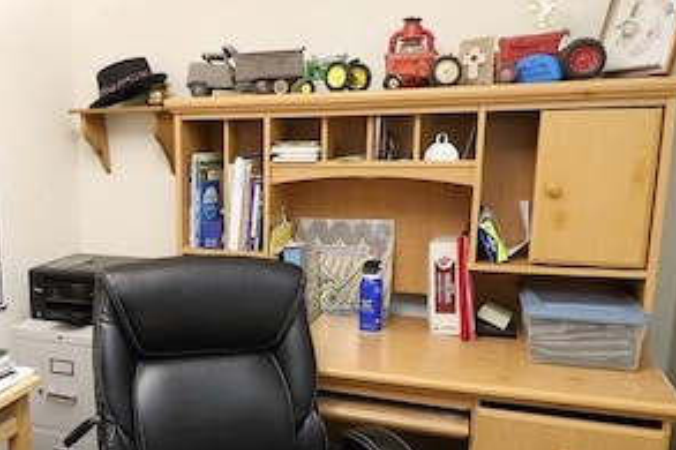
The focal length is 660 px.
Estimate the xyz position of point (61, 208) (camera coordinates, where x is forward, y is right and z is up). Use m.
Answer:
(2.58, -1.15, 0.07)

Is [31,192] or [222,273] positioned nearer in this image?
[222,273]

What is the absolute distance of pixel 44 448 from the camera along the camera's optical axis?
2.18 meters

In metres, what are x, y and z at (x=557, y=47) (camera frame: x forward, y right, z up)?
(2.08, 0.58, 0.49)

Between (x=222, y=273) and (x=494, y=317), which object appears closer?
(x=222, y=273)

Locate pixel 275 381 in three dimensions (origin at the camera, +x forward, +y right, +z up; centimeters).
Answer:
(166, -16, -40)

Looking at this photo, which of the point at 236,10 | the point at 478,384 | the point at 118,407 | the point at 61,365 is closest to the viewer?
the point at 118,407

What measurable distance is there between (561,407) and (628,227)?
0.54 metres

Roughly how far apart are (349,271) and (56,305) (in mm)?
1061

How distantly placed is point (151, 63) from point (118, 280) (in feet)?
4.45

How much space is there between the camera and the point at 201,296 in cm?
159

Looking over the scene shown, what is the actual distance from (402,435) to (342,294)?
52 cm

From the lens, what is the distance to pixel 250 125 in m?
2.45

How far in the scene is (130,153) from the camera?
8.75 ft

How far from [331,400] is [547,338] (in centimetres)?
61

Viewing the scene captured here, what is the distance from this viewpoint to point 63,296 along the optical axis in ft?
7.23

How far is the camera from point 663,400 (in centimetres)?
176

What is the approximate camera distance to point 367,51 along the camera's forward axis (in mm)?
2448

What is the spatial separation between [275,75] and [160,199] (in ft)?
2.52

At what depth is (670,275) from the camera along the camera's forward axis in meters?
2.34

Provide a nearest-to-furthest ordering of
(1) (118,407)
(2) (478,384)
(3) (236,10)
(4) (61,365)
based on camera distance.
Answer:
(1) (118,407) < (2) (478,384) < (4) (61,365) < (3) (236,10)

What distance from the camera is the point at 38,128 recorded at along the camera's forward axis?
2.41 metres

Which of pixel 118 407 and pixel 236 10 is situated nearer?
pixel 118 407
